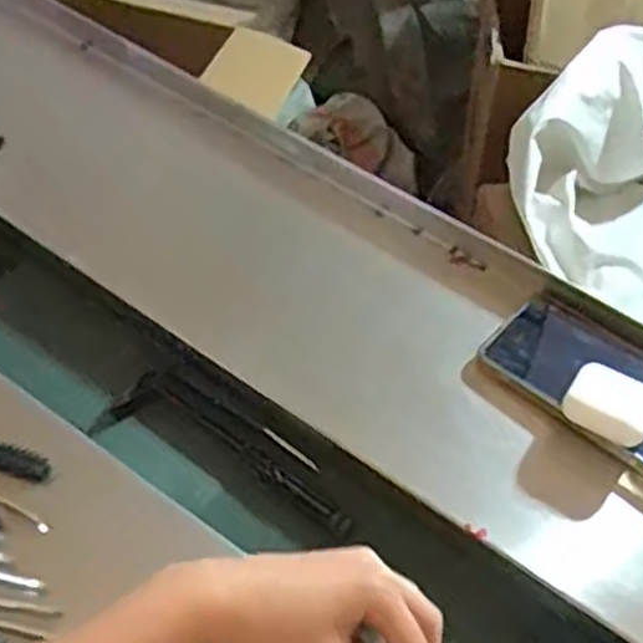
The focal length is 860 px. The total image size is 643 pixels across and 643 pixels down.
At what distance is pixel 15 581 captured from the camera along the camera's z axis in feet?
1.504

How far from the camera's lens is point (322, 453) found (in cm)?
53.4

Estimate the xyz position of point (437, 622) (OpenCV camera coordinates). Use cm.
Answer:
(5.6, 14.5, 40.5)

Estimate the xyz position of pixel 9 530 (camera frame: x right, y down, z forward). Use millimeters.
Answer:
(-167, 113, 477)

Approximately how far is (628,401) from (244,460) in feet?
0.785

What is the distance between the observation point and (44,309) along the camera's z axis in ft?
2.065

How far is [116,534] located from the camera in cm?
47.8

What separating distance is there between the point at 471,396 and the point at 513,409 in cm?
2.7

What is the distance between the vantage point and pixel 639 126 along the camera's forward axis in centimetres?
104.1

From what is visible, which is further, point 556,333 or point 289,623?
point 556,333

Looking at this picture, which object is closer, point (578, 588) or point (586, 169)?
point (578, 588)

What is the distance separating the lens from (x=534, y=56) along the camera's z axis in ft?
4.284

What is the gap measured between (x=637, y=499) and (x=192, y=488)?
0.886ft

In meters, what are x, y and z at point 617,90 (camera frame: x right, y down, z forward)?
(0.365, -0.285, 1.042)

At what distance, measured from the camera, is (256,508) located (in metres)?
0.528

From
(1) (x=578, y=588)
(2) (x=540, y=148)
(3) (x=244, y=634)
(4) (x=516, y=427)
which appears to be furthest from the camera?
(2) (x=540, y=148)

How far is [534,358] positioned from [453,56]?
135.8cm

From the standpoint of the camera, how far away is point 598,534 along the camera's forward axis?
1.576 ft

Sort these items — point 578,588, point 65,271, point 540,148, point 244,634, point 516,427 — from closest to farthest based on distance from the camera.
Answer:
point 244,634
point 578,588
point 516,427
point 65,271
point 540,148

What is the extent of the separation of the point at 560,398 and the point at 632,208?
28.19 inches

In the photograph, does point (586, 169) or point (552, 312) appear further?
point (586, 169)

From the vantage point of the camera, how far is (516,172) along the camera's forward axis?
104.9cm

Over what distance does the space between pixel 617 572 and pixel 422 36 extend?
4.899 ft
